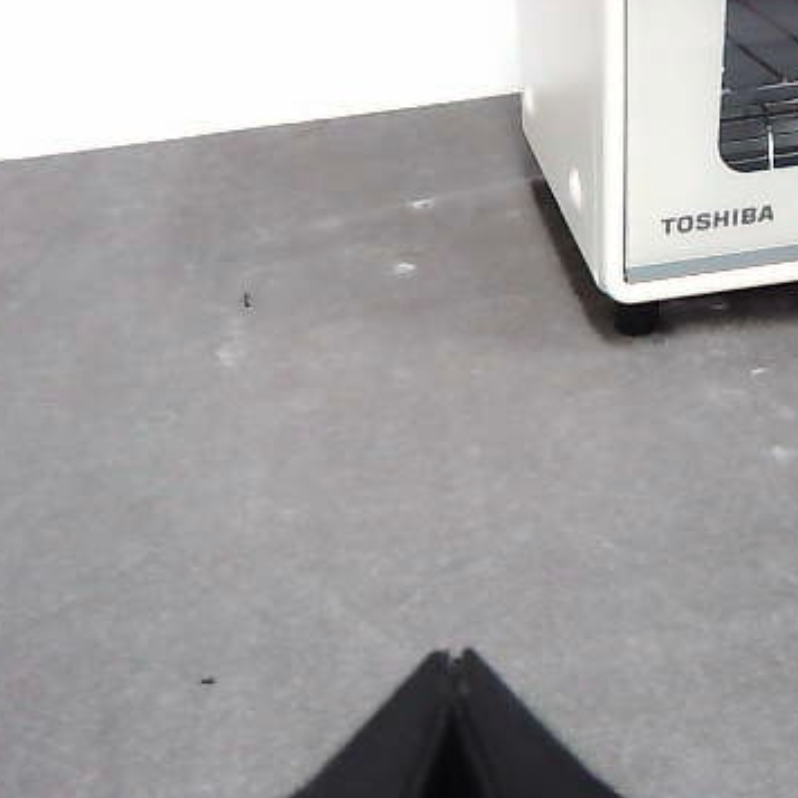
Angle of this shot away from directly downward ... 59°
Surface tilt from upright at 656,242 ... 0°
